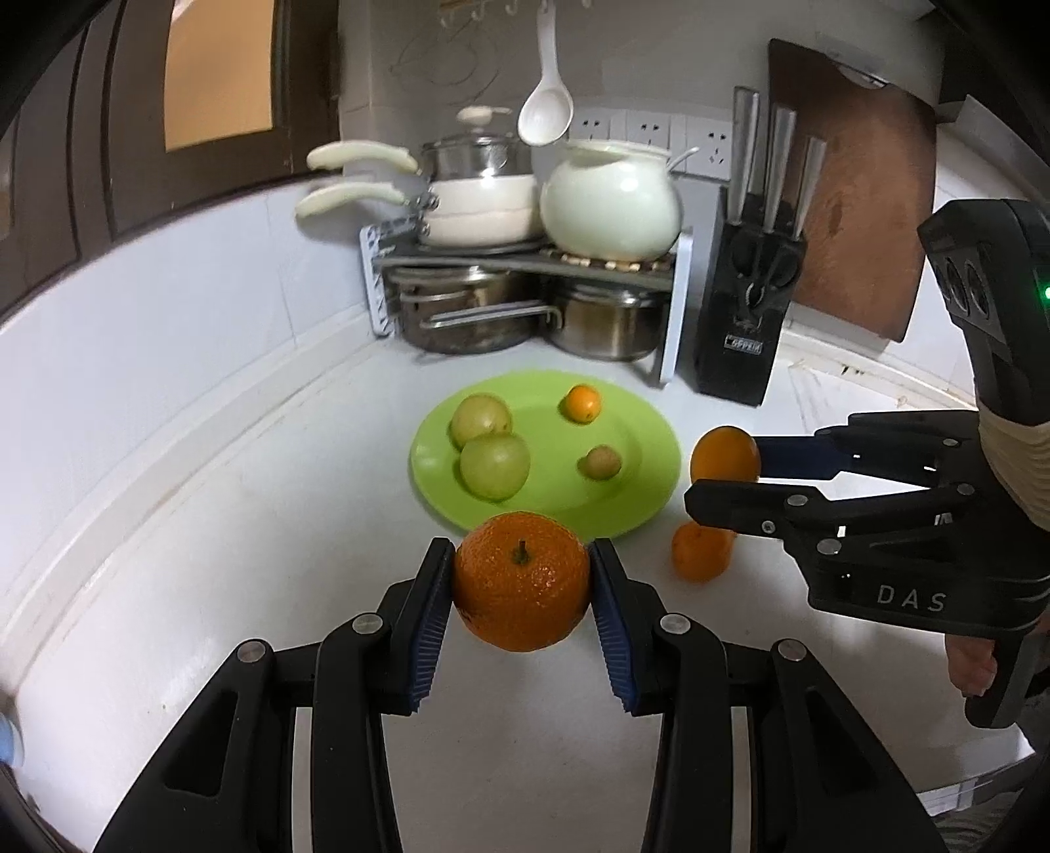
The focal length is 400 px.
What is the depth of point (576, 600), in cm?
10.0
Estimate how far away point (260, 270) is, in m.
0.352
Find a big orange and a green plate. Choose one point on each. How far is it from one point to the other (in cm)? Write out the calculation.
Big orange: at (523, 569), depth ≈ 9.8 cm
Green plate: at (610, 508), depth ≈ 27.9 cm
Difference in the image plane ≈ 6.5 cm
Depth difference = 27.9 - 9.8 = 18.1 cm
Distance = √(difference in the image plane² + depth difference²) = √(6.5² + 18.1²) = 19.2 cm
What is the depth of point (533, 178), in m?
0.418
